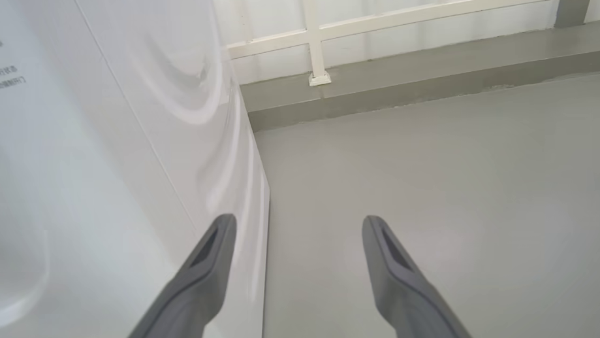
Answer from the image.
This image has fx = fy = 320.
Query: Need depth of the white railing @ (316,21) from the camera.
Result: 88.9 cm
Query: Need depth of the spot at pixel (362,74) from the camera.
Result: 103.8 cm
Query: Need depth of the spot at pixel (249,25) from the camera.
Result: 92.3 cm
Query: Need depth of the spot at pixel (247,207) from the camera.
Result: 50.9 cm
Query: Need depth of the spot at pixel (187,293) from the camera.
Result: 7.0 cm
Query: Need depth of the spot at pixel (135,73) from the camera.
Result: 23.5 cm
